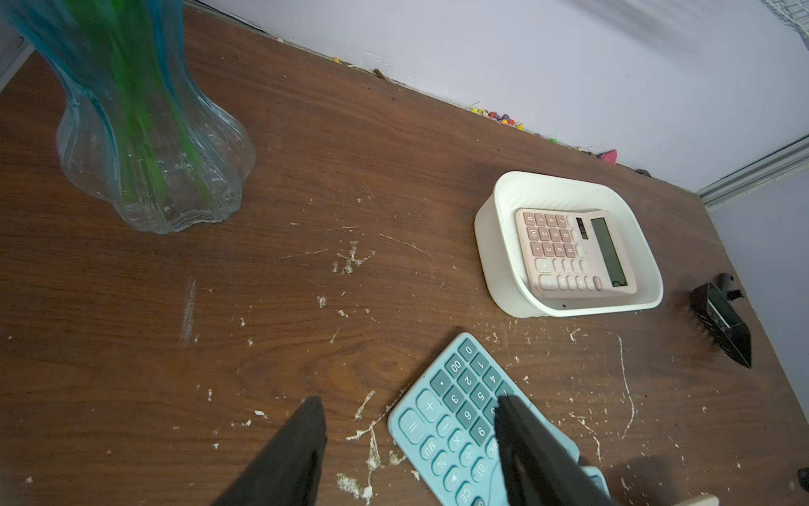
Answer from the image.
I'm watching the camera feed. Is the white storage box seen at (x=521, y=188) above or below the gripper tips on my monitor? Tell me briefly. The white storage box seen at (x=521, y=188) appears above the gripper tips in the photo.
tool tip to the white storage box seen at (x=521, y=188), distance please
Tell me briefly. 12.8 inches away.
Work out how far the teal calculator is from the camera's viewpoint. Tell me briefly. 9.8 inches.
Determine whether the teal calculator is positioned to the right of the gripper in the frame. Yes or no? Yes.
